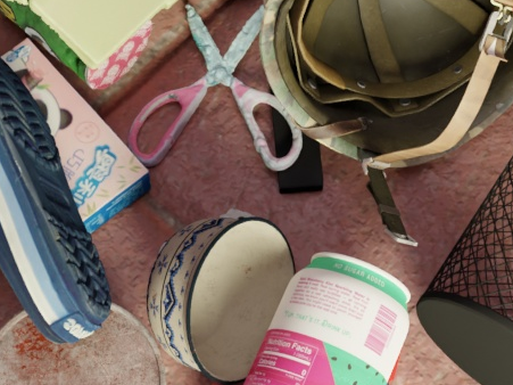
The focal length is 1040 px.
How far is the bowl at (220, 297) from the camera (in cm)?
72.6
